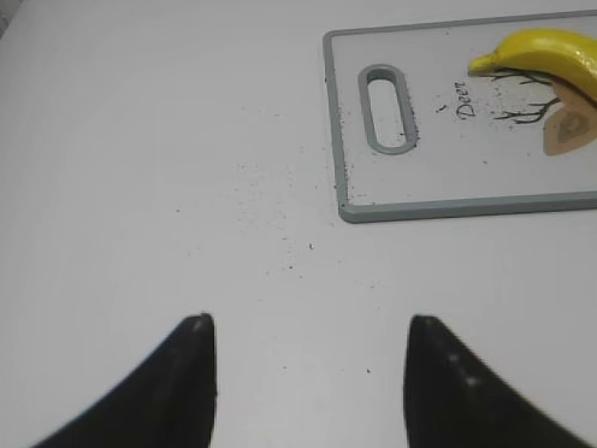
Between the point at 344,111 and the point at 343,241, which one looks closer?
the point at 343,241

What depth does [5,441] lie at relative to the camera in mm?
340

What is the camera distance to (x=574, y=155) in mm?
442

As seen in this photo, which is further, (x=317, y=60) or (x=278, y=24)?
(x=278, y=24)

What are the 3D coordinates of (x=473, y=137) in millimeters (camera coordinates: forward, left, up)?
(462, -137, 68)

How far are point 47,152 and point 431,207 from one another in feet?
1.03

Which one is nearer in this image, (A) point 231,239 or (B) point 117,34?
(A) point 231,239

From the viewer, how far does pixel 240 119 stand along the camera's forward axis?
0.50 metres

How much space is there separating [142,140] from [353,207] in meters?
0.19

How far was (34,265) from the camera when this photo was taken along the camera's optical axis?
419 mm

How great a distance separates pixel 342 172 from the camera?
45.0 centimetres

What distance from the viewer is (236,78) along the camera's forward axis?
21.07 inches

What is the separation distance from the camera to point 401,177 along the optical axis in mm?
442

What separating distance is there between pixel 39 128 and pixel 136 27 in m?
0.16

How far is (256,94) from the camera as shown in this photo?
1.702ft

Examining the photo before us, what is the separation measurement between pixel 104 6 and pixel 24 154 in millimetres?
221

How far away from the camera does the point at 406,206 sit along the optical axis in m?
0.42

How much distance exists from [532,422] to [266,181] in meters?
0.38

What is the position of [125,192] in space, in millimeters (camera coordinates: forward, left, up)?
(457, 133, 25)

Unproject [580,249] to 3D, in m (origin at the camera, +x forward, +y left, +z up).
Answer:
(0.396, -0.188, -0.017)

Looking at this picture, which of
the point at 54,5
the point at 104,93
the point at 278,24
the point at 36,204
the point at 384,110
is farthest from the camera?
the point at 54,5

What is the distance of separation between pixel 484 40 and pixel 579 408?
34.0 centimetres

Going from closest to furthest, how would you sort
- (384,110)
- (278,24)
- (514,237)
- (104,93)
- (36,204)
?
1. (514,237)
2. (36,204)
3. (384,110)
4. (104,93)
5. (278,24)
